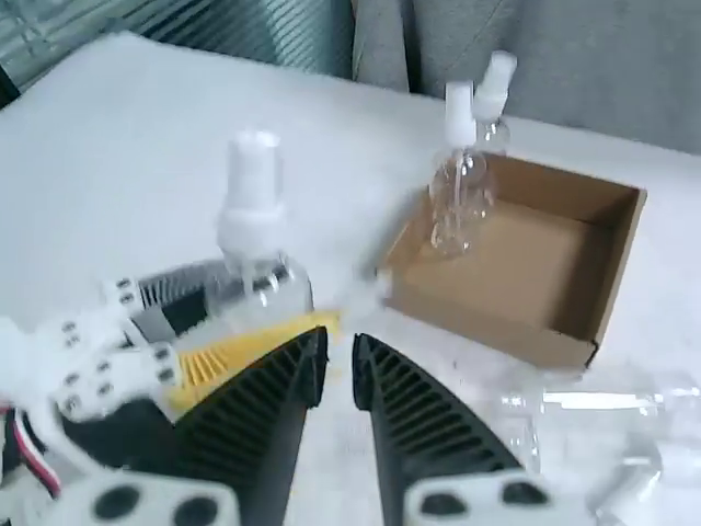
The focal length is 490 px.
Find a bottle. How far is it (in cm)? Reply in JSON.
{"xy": [493, 92], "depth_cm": 33.3}
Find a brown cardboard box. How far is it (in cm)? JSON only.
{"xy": [531, 295], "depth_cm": 39.1}
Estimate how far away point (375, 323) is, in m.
0.387
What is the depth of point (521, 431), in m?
0.328
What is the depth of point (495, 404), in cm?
34.0
